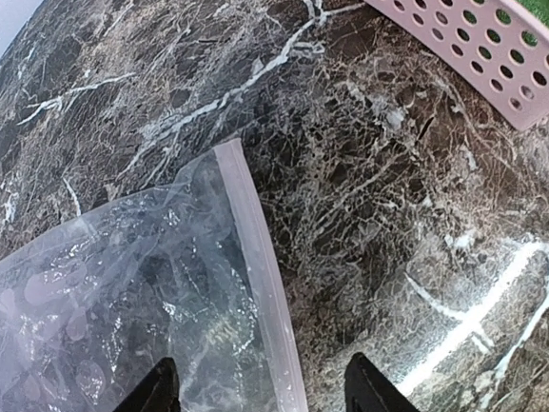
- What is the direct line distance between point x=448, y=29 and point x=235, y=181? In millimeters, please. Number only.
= 148
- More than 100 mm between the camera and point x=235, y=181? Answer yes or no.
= Yes.
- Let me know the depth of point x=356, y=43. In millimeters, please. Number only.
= 190
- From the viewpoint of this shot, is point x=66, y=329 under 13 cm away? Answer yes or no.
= No.
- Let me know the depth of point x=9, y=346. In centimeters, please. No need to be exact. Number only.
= 23
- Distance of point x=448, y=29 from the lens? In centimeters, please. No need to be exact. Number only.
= 14
